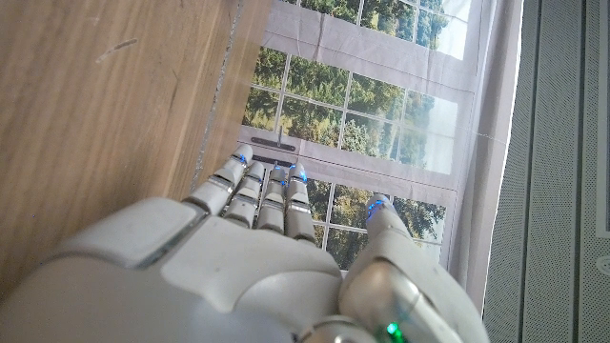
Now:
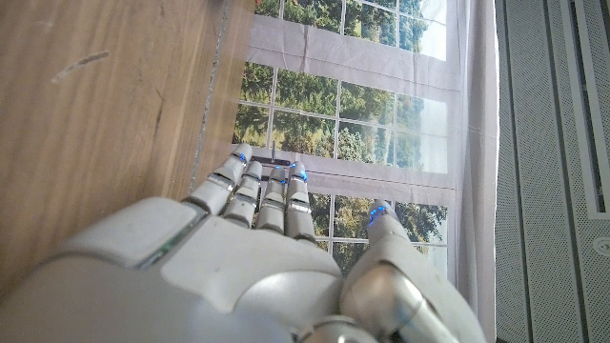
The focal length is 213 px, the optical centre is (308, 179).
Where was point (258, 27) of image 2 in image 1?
[276, 12]
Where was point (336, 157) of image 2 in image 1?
[340, 147]
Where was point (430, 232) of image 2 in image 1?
[425, 230]
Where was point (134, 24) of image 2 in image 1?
[158, 15]
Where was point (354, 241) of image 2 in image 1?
[349, 229]
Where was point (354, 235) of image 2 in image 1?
[350, 224]
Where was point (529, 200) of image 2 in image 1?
[537, 207]
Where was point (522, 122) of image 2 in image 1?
[541, 131]
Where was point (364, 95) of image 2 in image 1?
[374, 89]
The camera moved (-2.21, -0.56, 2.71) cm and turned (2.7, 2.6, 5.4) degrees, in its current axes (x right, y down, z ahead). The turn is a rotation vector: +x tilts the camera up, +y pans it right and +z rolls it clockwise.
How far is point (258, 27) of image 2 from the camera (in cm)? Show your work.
Match in image 1: (276, 12)
Lens distortion: small, but non-square pixels can throw off triangulation
Depth ≈ 62.4 cm
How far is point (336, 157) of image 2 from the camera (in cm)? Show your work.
Match in image 1: (340, 147)
Lens distortion: small
Without the rotation = (340, 147) rotated by (-2.7, -2.6, -5.4) degrees = (327, 155)
Shift in x = 327 - 336 = -9 px, too small to triangulate
Depth ≈ 62.7 cm
